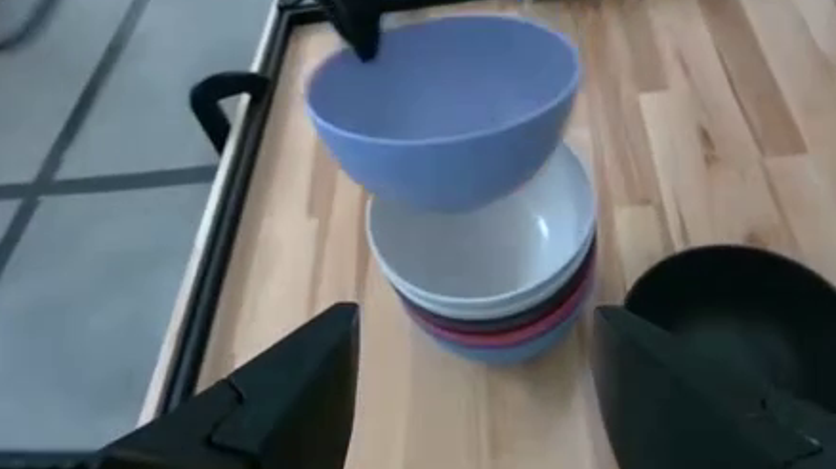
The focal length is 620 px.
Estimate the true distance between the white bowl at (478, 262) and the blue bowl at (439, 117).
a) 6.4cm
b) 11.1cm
b)
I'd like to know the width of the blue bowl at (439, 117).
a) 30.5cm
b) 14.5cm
b)
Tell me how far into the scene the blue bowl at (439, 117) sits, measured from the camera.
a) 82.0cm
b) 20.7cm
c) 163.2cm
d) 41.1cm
d)
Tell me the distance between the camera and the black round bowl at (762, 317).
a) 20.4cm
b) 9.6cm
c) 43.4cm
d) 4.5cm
c)
